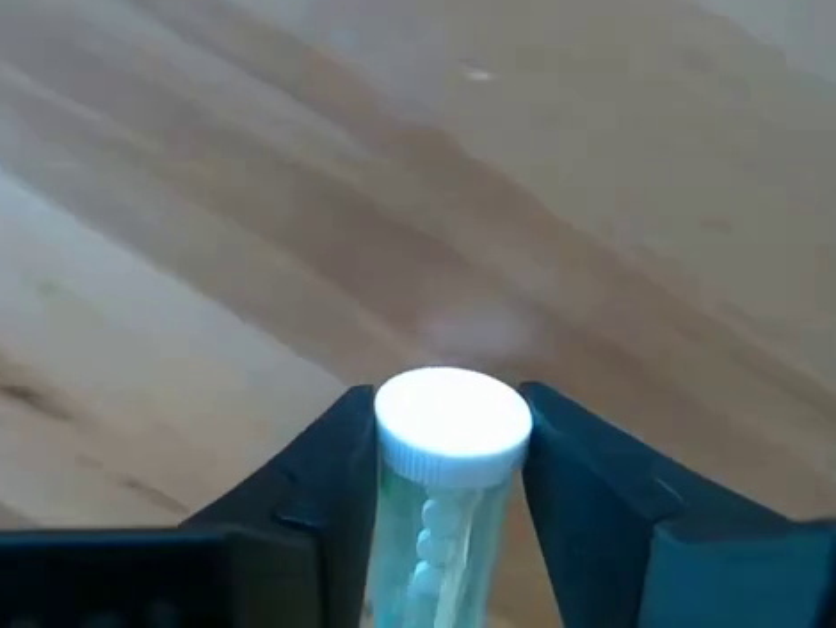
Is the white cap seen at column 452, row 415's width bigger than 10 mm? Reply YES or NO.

YES

